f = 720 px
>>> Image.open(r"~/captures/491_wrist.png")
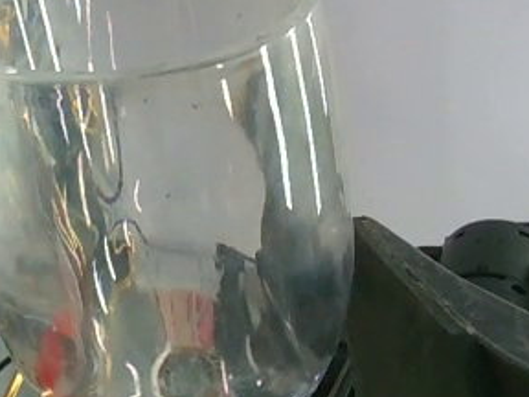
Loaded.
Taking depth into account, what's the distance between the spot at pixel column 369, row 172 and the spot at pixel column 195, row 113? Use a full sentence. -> The vector from the spot at pixel column 369, row 172 to the spot at pixel column 195, row 113 has a length of 830 mm.
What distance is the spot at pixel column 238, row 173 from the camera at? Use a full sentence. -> The camera is separated from the spot at pixel column 238, row 173 by 106 mm.
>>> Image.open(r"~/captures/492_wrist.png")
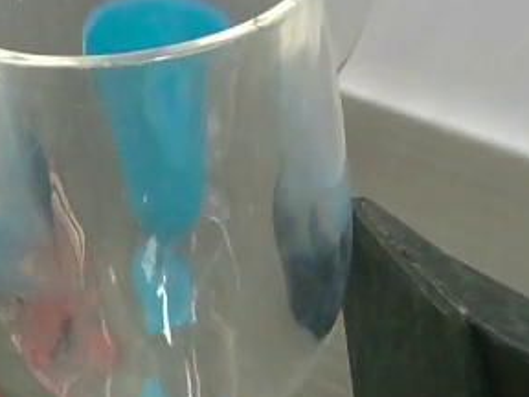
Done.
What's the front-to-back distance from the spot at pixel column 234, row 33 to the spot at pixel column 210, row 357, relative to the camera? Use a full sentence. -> The front-to-back separation from the spot at pixel column 234, row 33 back to the spot at pixel column 210, row 357 is 22 mm.
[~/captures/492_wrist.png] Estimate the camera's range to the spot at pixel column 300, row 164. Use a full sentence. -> The estimated depth of the spot at pixel column 300, row 164 from the camera is 109 mm.
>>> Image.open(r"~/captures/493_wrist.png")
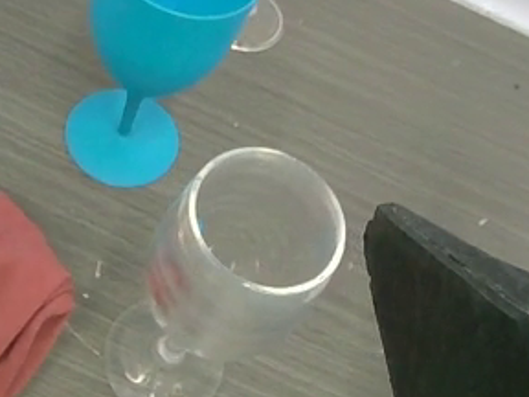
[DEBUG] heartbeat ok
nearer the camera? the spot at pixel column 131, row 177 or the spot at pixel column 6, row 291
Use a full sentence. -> Weighing the spot at pixel column 131, row 177 against the spot at pixel column 6, row 291 for camera distance, the nearer is the spot at pixel column 6, row 291.
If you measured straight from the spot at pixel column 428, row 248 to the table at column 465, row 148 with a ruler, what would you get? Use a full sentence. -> Taking depth into account, the spot at pixel column 428, row 248 and the table at column 465, row 148 are 452 mm apart.
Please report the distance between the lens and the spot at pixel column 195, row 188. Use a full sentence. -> The spot at pixel column 195, row 188 lies at roughly 252 mm from the camera.
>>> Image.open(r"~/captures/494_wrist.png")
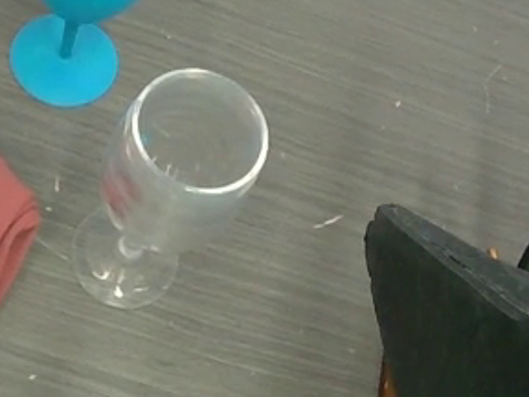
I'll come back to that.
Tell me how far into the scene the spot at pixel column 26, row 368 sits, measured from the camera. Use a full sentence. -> In camera coordinates, the spot at pixel column 26, row 368 has a depth of 403 mm.
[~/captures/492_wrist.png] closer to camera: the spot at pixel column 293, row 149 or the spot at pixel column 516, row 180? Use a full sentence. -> Checking the spot at pixel column 293, row 149 against the spot at pixel column 516, row 180, the one with less depth is the spot at pixel column 293, row 149.
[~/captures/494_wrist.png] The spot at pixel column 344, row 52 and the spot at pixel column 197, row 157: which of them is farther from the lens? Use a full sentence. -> Of the pair the spot at pixel column 344, row 52 and the spot at pixel column 197, row 157, the one farther out is the spot at pixel column 344, row 52.
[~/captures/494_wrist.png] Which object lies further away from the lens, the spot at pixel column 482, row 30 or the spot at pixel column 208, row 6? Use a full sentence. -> Of the spot at pixel column 482, row 30 and the spot at pixel column 208, row 6, the one with the larger depth is the spot at pixel column 482, row 30.
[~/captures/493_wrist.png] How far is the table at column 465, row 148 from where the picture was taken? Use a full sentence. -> The distance from the camera to the table at column 465, row 148 is 555 mm.
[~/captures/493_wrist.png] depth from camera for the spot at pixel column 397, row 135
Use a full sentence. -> The spot at pixel column 397, row 135 sits 539 mm from the camera.
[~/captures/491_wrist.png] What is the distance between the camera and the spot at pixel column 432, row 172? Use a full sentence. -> The distance from the camera to the spot at pixel column 432, row 172 is 906 mm.
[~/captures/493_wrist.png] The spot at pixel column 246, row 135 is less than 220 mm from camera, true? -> no
